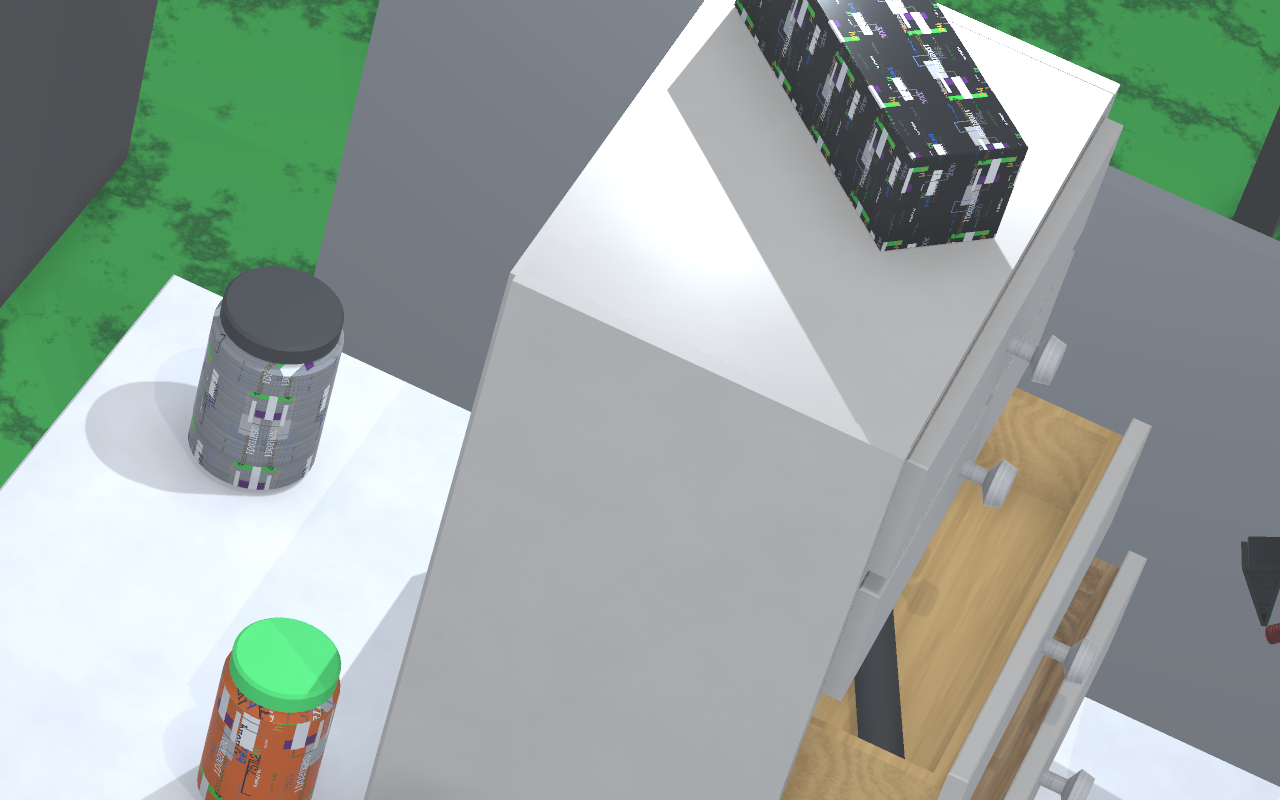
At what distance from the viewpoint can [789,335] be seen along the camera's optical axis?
2.383 meters

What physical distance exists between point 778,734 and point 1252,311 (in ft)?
2.599

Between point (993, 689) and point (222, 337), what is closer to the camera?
point (993, 689)

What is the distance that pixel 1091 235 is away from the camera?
317.2cm

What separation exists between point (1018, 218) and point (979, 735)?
0.912 feet

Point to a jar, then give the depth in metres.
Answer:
(271,714), 2.644 metres

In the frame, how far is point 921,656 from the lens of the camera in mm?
2646

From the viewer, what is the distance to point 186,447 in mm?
2926

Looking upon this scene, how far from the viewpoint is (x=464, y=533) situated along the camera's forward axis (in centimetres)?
248.5

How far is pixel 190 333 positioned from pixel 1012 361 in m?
0.654

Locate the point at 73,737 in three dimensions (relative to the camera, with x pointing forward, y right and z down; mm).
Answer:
(2735, -333, 198)

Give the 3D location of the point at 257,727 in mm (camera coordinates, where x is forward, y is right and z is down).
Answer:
(2649, -218, 186)

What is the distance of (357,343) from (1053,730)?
0.987 meters

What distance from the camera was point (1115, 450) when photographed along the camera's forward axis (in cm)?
270.8

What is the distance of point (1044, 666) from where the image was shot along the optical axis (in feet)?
9.186

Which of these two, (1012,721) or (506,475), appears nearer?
(506,475)

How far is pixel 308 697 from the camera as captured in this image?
263.8cm

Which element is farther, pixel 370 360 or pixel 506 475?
pixel 370 360
